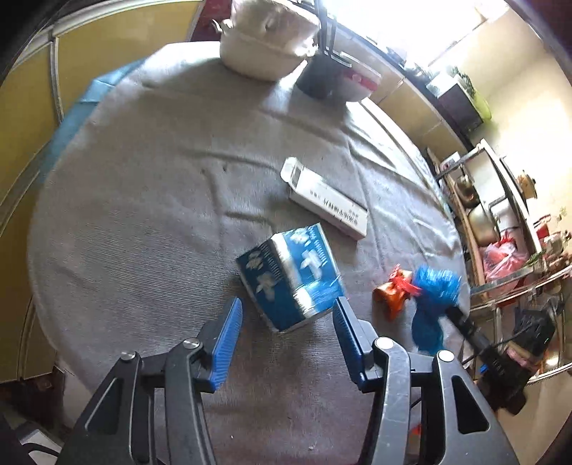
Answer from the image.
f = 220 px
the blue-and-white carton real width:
2.9 inches
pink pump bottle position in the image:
not in the image
